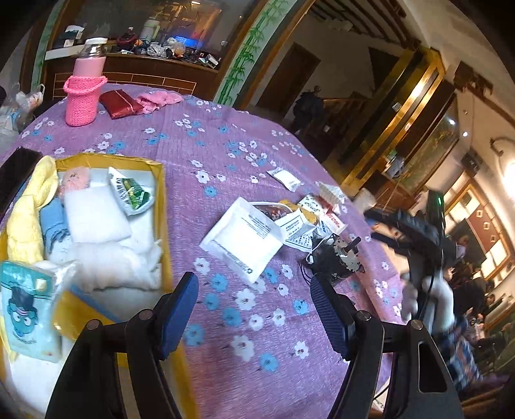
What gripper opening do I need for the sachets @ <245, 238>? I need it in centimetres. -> Maybe 7.7 cm.
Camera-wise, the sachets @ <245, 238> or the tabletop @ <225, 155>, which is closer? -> The sachets is nearer the lens.
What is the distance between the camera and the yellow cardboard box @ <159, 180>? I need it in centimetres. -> 21.6 cm.
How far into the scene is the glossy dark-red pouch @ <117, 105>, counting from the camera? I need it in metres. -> I'd estimate 0.318 m.
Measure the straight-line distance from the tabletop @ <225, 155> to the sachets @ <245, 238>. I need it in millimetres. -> Looks like 244 mm.
